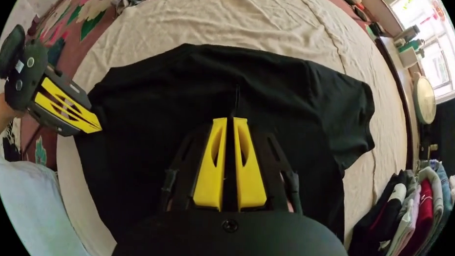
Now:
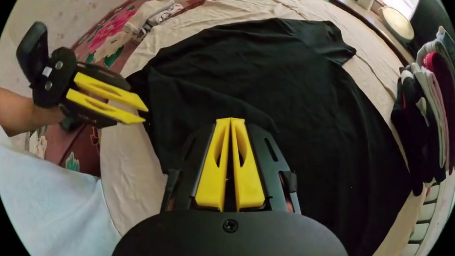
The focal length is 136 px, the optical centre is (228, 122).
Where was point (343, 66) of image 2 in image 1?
[347, 168]
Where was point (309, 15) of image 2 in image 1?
[350, 64]
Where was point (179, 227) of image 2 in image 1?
on the gripper
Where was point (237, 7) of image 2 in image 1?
[257, 9]
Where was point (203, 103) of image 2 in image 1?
[147, 196]
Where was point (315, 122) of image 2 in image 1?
hidden
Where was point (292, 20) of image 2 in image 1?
[327, 69]
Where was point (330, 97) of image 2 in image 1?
hidden
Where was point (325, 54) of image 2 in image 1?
[337, 153]
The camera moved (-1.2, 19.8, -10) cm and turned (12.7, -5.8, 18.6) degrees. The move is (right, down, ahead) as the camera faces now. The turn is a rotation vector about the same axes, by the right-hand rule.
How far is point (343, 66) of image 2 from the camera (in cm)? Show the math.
Same point in image 1: (347, 168)
Lens distortion: too large to triangulate
Depth by eye ~ 26.7 cm
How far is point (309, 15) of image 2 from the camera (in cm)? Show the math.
Same point in image 1: (350, 64)
Lens distortion: too large to triangulate
Depth by eye ~ 35.6 cm
